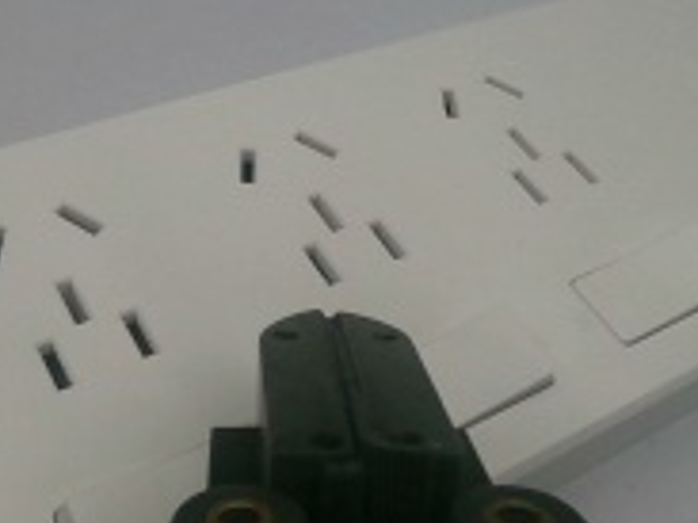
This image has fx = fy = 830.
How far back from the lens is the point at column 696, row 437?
approx. 6.4 inches
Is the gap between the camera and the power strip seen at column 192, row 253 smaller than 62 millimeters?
no
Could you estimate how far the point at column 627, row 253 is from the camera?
approx. 6.0 inches
